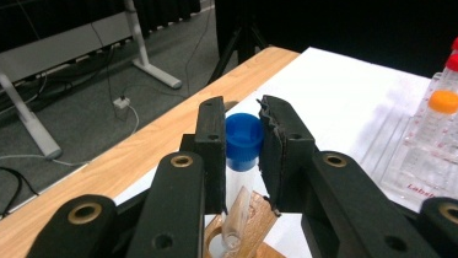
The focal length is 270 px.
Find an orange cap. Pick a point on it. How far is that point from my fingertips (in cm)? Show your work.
Where the fingertips would meet: at (239, 128), depth ≈ 11.4 cm
Orange cap: at (446, 101), depth ≈ 22.1 cm
Forward = object depth - fingertip depth = 22.1 - 11.4 = 10.7 cm
Right of the fingertips ≈ 18.2 cm
Down from the fingertips ≈ -1.6 cm
Straight-line distance = sqrt(forward^2 + right^2 + down^2) = sqrt(10.7^2 + 18.2^2 + (-1.6)^2) = 21.2 cm
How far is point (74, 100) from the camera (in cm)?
160.7
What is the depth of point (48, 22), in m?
1.65
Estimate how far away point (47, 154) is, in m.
1.22
